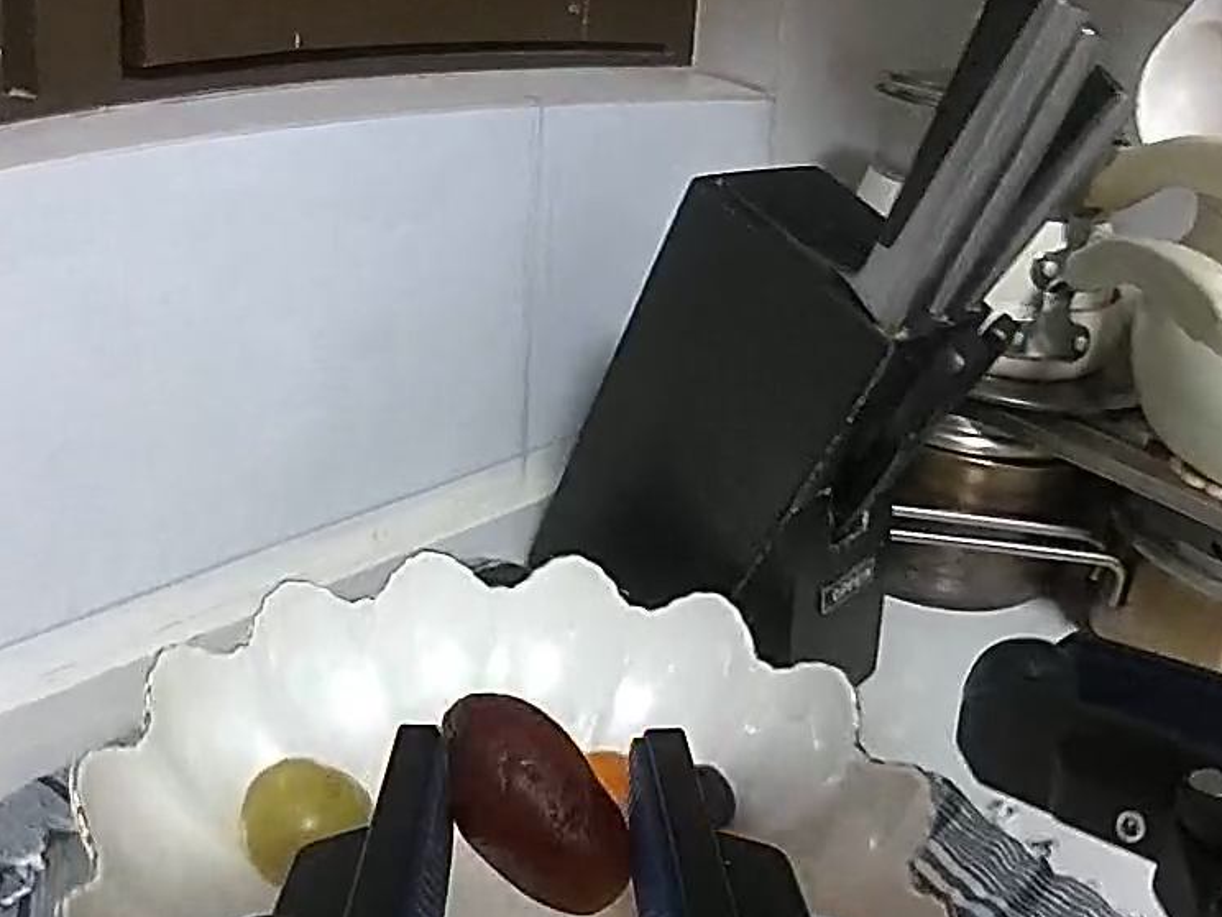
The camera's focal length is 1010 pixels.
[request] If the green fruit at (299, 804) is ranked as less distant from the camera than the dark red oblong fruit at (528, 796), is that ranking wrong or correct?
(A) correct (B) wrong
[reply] B
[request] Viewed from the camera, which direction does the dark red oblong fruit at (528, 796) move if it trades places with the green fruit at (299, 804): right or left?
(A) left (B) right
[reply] A
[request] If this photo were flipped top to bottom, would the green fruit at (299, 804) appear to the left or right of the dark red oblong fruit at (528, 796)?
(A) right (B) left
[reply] B
